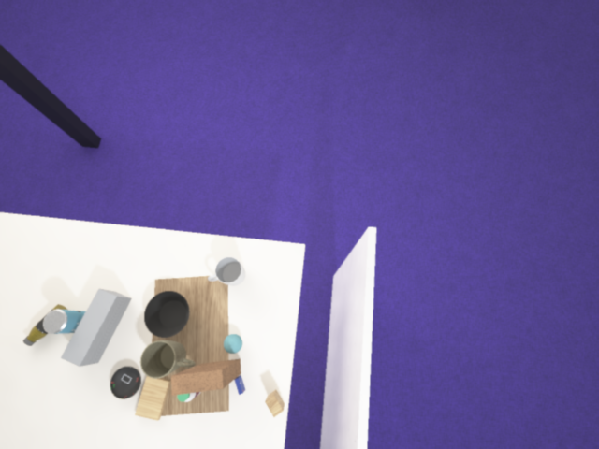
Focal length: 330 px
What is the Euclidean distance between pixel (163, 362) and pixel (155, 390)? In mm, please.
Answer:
76 mm
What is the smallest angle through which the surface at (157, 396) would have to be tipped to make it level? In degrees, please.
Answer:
0 deg
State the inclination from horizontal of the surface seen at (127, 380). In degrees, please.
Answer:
1 deg
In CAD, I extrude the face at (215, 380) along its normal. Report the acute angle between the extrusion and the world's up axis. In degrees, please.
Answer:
0 deg
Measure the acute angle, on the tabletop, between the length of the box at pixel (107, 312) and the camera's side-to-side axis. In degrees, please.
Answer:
69 deg
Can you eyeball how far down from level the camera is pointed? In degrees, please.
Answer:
73 deg
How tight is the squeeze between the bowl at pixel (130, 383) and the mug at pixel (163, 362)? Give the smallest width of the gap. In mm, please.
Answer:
55 mm
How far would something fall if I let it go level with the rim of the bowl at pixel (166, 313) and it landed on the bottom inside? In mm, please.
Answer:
50 mm
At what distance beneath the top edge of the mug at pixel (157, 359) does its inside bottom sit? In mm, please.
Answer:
112 mm
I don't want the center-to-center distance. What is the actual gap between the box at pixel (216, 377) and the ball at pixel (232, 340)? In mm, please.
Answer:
18 mm
